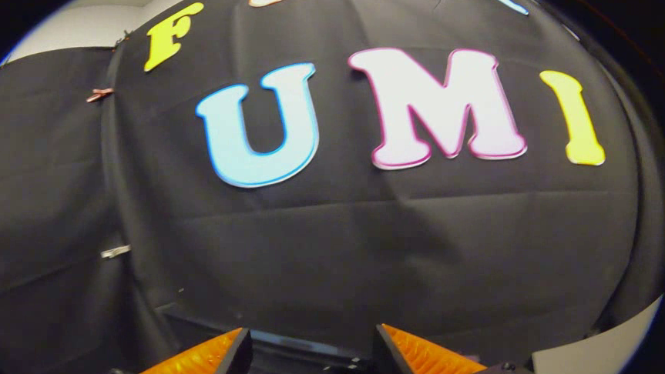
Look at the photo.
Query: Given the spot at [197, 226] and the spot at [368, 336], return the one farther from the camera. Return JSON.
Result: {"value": "spot at [197, 226]"}
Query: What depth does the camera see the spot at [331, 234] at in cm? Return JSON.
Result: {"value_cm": 56.0}
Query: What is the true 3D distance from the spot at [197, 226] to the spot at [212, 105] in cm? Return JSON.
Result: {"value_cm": 39.7}
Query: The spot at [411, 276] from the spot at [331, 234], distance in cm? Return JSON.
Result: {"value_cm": 21.7}
